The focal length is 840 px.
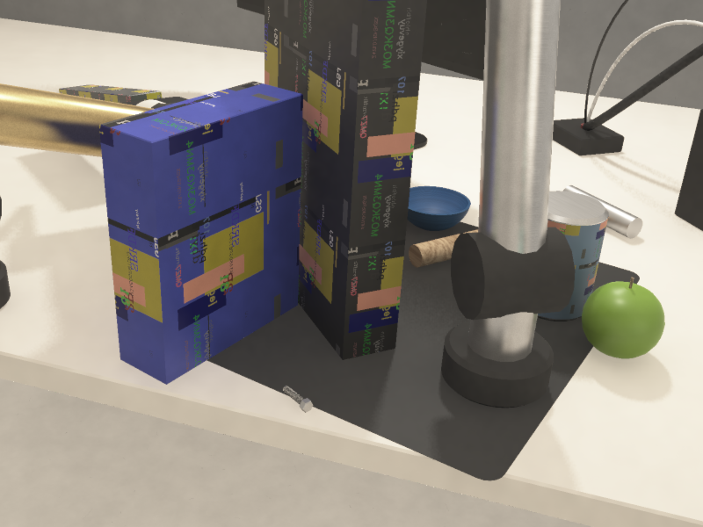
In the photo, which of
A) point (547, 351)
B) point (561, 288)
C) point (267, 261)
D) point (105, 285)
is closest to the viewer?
point (561, 288)

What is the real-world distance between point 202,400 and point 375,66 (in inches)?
11.72

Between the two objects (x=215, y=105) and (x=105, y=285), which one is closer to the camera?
(x=215, y=105)

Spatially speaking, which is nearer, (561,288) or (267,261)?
(561,288)

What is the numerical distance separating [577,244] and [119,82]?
96.8 cm

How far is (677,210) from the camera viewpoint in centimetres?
106.2

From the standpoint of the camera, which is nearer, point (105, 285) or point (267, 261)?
point (267, 261)

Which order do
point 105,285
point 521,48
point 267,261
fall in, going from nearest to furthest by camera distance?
point 521,48 → point 267,261 → point 105,285

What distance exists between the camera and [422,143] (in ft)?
4.06

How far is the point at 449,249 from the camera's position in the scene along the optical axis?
90.4 cm

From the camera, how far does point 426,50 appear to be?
1099mm

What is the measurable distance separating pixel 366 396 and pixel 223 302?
0.482ft

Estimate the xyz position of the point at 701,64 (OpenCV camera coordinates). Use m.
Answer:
(0.611, -0.347, 1.467)

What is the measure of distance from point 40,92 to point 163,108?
0.334 feet

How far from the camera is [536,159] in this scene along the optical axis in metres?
0.63

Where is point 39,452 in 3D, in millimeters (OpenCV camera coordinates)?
(-648, 394, 1749)

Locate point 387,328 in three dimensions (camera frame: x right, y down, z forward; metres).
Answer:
(0.032, 0.058, 0.745)

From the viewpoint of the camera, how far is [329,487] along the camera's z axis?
5.581 feet

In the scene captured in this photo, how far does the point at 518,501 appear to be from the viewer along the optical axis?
62.6cm

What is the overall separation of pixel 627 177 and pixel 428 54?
13.15 inches

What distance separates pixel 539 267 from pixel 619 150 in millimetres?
693

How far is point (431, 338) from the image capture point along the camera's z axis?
2.555ft

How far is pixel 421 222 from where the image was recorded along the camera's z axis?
0.96 metres
